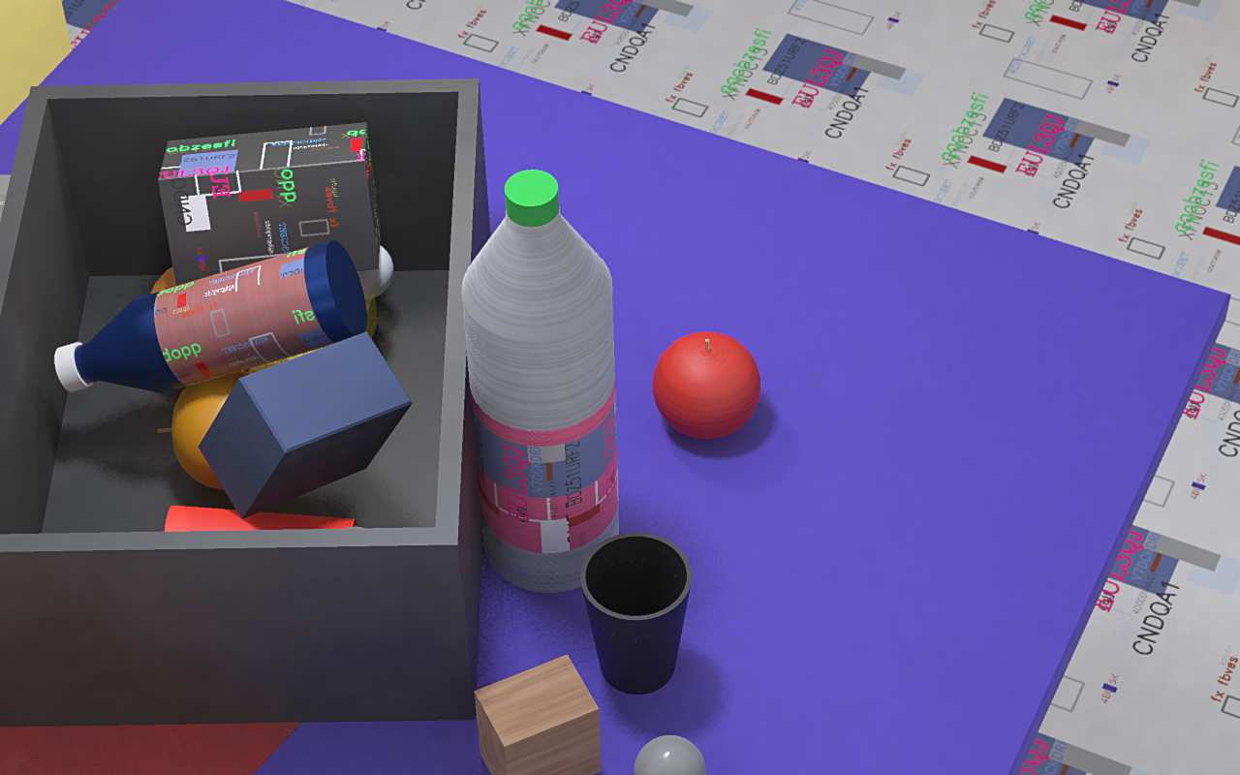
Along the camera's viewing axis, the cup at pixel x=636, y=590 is one hundred fifty-eight centimetres out.
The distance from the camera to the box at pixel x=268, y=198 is one hundred sixty-seven centimetres.
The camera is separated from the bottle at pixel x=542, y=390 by one hundred fifty centimetres.
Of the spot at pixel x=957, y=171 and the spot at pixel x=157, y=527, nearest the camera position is the spot at pixel x=157, y=527.
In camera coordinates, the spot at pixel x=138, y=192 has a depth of one hundred seventy-seven centimetres.
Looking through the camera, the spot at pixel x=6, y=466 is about one hundred fifty-eight centimetres away.
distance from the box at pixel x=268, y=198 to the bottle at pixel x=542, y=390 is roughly twenty-eight centimetres
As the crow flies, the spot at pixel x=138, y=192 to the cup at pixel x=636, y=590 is forty-seven centimetres.
